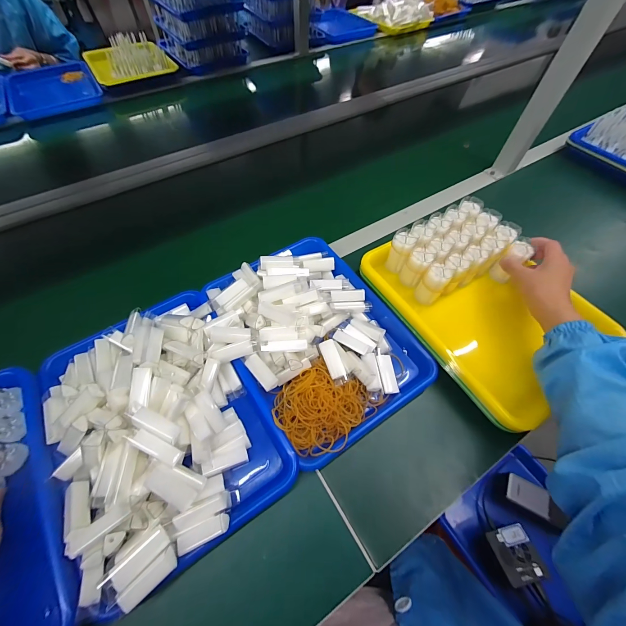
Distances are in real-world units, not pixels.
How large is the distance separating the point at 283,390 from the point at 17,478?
1.096 feet

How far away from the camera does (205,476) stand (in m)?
0.341

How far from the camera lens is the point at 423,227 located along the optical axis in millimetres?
480

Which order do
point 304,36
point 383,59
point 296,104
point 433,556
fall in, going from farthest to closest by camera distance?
point 383,59, point 296,104, point 304,36, point 433,556

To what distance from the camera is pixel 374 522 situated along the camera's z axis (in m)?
0.361

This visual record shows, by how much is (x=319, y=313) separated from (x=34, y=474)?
407 mm

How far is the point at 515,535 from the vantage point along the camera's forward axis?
533 mm

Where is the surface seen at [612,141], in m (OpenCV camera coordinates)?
(0.739, -0.425, 0.738)

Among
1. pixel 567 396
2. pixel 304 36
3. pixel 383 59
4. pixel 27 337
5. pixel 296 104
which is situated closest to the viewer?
pixel 567 396

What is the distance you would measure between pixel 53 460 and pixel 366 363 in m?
0.414

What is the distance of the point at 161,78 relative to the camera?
991 millimetres

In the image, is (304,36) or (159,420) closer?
(159,420)

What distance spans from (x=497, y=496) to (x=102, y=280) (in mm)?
1383

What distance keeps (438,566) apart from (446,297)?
1.275 feet

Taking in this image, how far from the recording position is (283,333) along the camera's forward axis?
1.380 feet

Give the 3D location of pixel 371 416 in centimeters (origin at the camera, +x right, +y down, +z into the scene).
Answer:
(7.8, 14.0, 39.5)

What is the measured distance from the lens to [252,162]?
148.2 cm

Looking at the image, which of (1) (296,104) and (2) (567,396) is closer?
(2) (567,396)

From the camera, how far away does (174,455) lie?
0.323 metres

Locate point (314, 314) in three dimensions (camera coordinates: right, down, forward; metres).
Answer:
(0.001, 0.003, 0.458)

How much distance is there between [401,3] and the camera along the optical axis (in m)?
1.327

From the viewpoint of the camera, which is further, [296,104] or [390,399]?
[296,104]
